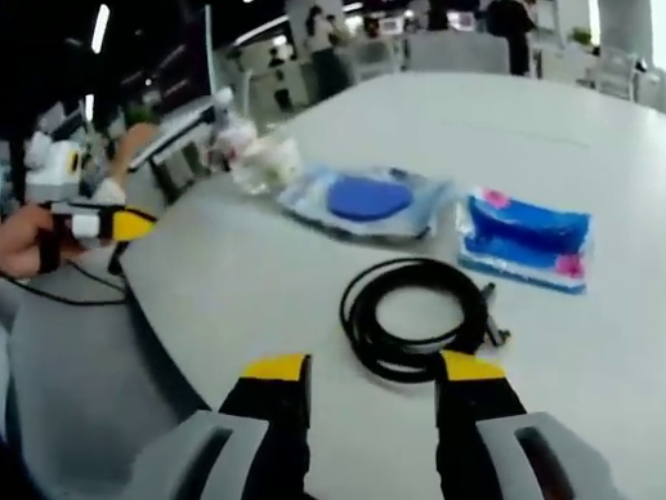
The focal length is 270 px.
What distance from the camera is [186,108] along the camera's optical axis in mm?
556

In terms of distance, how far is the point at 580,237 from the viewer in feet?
0.550

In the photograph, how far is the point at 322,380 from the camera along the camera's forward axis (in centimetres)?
18.7

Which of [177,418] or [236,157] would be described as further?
[236,157]

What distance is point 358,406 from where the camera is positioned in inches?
6.52

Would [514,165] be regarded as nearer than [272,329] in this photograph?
No

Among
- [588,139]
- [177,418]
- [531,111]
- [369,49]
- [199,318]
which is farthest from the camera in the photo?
[369,49]

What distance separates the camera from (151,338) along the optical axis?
11.00 inches

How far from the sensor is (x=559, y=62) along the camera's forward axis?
1.557 m

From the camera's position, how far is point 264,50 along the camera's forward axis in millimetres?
3370

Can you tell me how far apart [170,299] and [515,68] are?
3.067 meters

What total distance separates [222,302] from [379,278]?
169mm

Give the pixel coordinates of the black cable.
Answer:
(419,317)

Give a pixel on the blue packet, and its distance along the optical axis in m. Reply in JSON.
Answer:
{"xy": [526, 237], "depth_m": 0.201}

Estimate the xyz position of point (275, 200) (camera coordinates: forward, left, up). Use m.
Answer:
(0.395, 0.087, 0.073)

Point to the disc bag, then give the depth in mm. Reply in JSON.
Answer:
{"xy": [365, 201], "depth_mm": 312}

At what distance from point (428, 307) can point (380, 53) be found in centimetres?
290.3

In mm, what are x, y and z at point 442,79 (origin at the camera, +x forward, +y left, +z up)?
(744, -361, 583)

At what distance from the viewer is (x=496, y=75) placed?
0.705m

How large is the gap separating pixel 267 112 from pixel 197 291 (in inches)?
165.11
